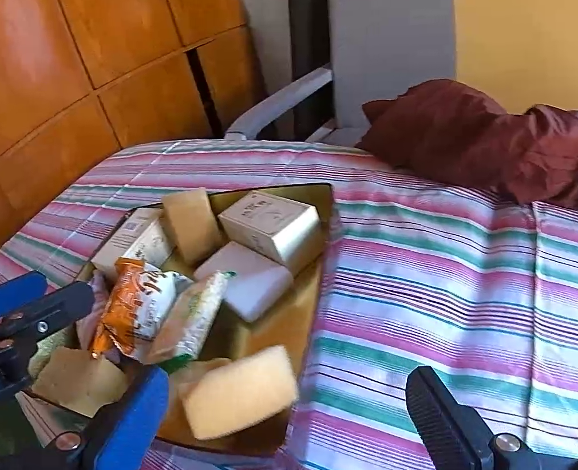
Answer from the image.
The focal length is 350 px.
[request] Let me know whether the surface at (74, 185) is farther from the camera than 40 cm. Write 1 for yes and 0 for no.
[reply] 1
[request] Between the surface at (368, 22) and the surface at (475, 289), how far is it? Use centimeters. Roughly is fine.
[reply] 87
[request] Find the distance between the surface at (328, 306) and the camera. Use centimeters. Roughly is fine.
[reply] 30
[request] Along the viewing direction, how far away is the surface at (233, 12)? Use centimeters. Roughly is fine.
[reply] 124
[request] Given the surface at (368, 22) and the surface at (496, 126), return the one closer to the camera.
[reply] surface at (496, 126)
[request] Work out how far the surface at (475, 289) is from the camera's viewpoint. Use centimeters. Roughly is fine.
[reply] 29
[request] How far is the surface at (292, 55) from me, looking through this camera? Use centimeters. Roughly is fine.
[reply] 113
